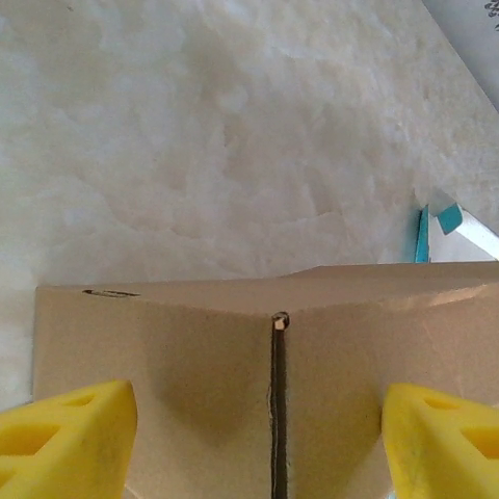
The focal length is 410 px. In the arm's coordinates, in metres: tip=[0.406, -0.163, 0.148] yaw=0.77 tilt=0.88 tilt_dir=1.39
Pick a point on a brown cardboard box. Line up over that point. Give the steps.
Brown cardboard box: at (258, 405)
Spot straight below the gripper: (258, 402)
Error right in the image ≈ -0.011 m
Error up in the image ≈ 0.005 m
Image right, in the arm's axes = (cos(yaw), sin(yaw)) = (cos(0.77), sin(0.77)) = (0.718, 0.696)
Image up, in the arm's axes = (-sin(yaw), cos(yaw)) = (-0.696, 0.718)
Move = error right * image right + error up * image up = -0.011 * (0.718, 0.696) + 0.005 * (-0.696, 0.718) = (-0.011, -0.004) m
New position = tip + move = (0.406, -0.163) + (-0.011, -0.004) = (0.395, -0.167) m
Length of the move = sqrt((-0.011)^2 + (-0.004)^2) = 0.012 m
Lined up before the move (within 0.02 m)? 0.012 < 0.02, so yes
